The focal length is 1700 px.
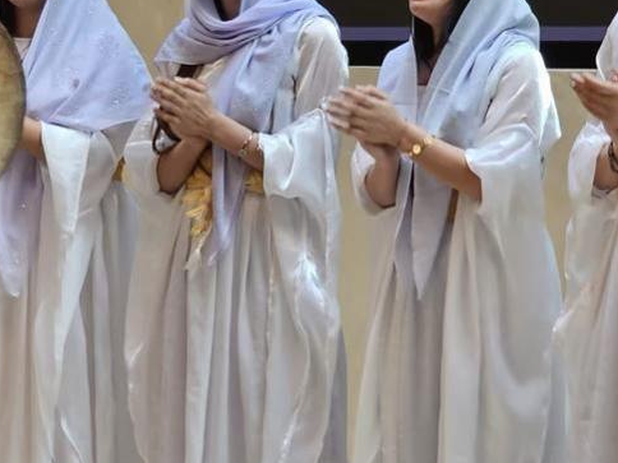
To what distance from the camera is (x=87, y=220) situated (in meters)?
4.63

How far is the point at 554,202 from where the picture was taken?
5.12 metres

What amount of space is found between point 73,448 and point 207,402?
0.49 m

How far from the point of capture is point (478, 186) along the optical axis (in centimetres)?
402

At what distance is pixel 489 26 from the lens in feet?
13.4

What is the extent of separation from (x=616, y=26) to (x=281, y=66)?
83cm

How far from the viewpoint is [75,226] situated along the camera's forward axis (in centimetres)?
458

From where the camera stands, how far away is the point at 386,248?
4248mm

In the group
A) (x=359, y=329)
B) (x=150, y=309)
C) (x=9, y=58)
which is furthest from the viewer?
(x=359, y=329)

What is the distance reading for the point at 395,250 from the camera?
4.20m

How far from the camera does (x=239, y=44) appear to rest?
429 centimetres

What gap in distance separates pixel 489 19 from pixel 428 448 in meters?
1.05

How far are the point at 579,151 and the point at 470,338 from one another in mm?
517

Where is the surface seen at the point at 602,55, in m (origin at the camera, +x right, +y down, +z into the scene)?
(0.73, -0.44, 4.26)

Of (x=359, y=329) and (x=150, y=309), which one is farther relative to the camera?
(x=359, y=329)

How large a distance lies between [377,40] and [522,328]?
1.66m

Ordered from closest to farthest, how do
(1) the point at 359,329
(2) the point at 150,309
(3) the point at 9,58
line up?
(3) the point at 9,58 < (2) the point at 150,309 < (1) the point at 359,329

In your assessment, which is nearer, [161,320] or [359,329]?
[161,320]

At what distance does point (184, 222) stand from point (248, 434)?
564 millimetres

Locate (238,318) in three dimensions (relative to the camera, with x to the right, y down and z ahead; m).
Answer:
(-0.18, 0.22, 4.31)

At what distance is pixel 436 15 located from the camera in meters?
4.15

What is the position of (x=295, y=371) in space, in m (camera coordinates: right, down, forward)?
(-0.03, 0.35, 4.29)
